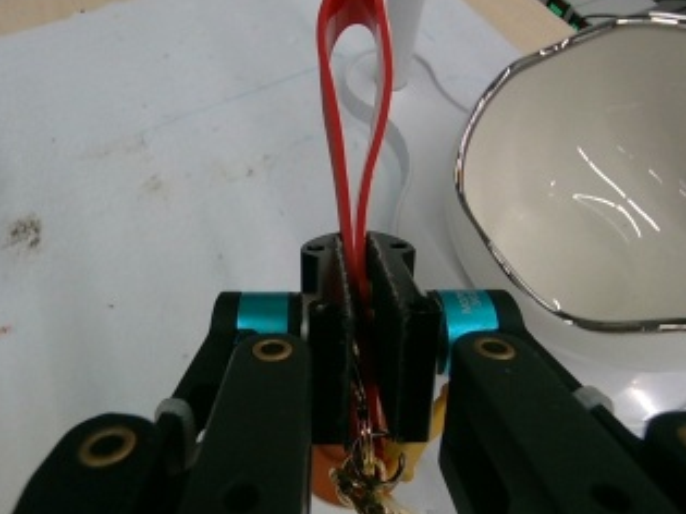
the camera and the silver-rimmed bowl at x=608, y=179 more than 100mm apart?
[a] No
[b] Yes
b
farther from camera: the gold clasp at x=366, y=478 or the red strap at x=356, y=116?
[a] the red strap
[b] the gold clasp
a
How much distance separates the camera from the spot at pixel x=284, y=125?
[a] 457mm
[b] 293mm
b
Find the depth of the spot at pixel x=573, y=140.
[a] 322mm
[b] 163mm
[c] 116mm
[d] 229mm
d
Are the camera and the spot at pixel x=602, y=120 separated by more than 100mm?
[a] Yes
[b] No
a
